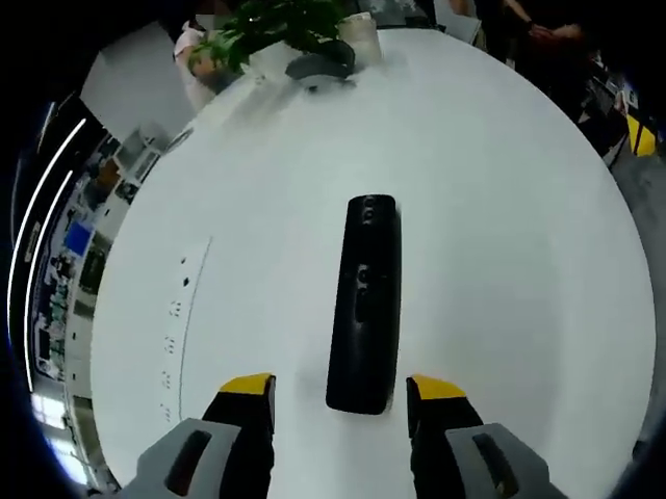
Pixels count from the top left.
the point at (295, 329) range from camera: 16 centimeters
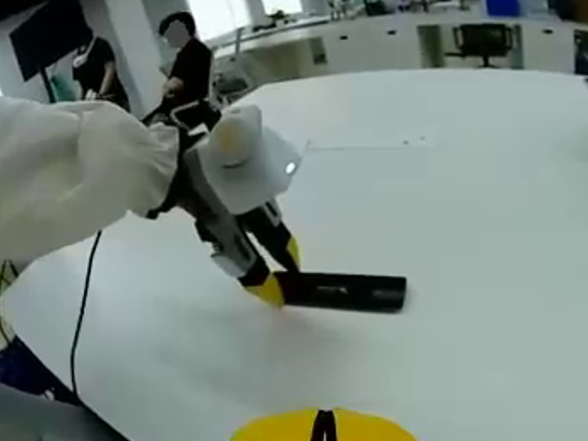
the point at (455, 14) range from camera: 239 centimeters
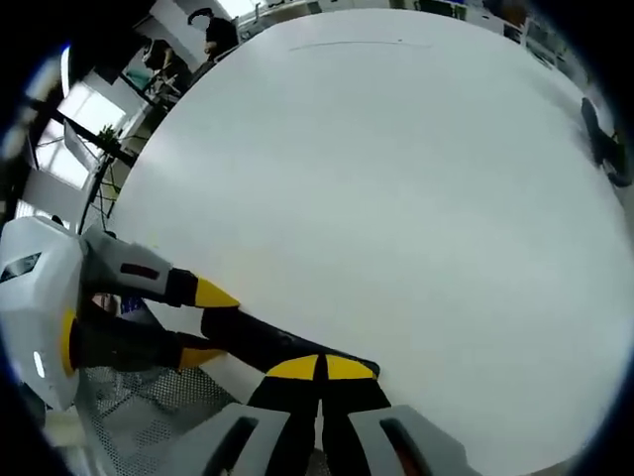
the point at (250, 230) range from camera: 18 centimeters
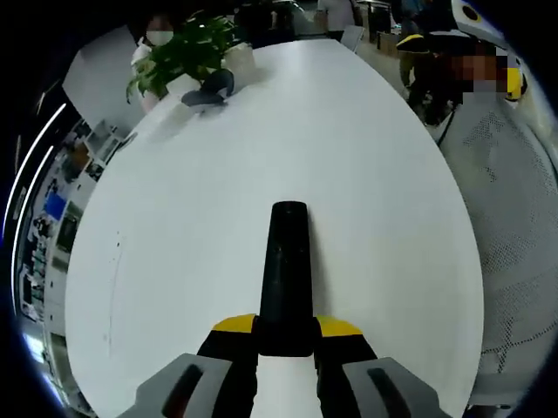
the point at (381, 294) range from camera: 15 centimeters
